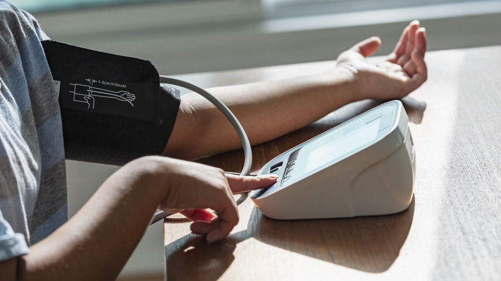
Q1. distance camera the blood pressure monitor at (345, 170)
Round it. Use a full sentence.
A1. Relative to the camera, the blood pressure monitor at (345, 170) sits at a depth of 68 centimeters.

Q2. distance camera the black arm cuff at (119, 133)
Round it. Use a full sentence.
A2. Relative to the camera, the black arm cuff at (119, 133) sits at a depth of 85 centimeters.

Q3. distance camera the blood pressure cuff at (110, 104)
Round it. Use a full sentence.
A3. Relative to the camera, the blood pressure cuff at (110, 104) sits at a depth of 84 centimeters.

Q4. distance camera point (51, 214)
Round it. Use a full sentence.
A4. Relative to the camera, point (51, 214) sits at a depth of 78 centimeters.

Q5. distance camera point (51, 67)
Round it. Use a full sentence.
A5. Relative to the camera, point (51, 67) sits at a depth of 83 centimeters.

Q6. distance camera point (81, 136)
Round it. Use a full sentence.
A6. Relative to the camera, point (81, 136) sits at a depth of 85 centimeters.

